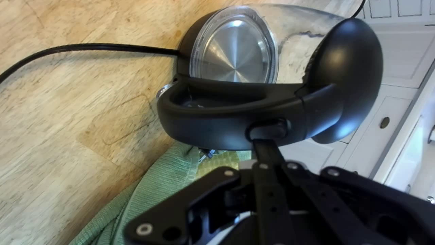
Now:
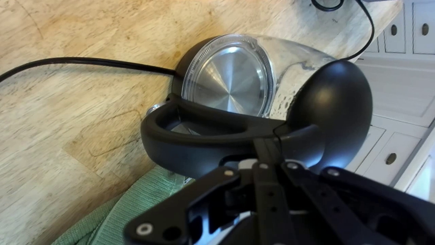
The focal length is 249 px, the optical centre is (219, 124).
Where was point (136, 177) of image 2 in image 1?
[151, 161]
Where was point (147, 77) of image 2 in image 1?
[151, 60]
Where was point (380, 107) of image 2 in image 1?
hidden
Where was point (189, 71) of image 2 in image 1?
[195, 48]
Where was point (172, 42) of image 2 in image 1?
[172, 21]
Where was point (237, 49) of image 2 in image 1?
[238, 22]
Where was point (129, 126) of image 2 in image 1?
[138, 111]
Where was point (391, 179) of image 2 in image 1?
[385, 143]
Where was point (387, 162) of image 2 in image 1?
[381, 126]
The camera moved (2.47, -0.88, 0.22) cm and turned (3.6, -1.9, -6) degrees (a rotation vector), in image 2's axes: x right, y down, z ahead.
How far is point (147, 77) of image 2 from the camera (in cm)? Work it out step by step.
Match in image 1: (151, 60)
Lens distortion: small
With the camera's turn undone = (151, 60) rotated by (-3.6, 1.9, 6) degrees = (167, 71)
Shift in x = 167 - 147 = 20 px
Pixels from centre = 167 - 219 = -52 px
Depth = (focal length * move right - pixels from centre * move ahead) / shift = (249 * 2.47 - (-52) * 0.22) / 20 = (615.03 - (-11.44)) / 20 = 626.47 / 20 = 31.3 cm
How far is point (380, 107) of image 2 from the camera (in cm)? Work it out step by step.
Match in image 1: hidden, so can't triangulate
Depth by eye: about 158.5 cm
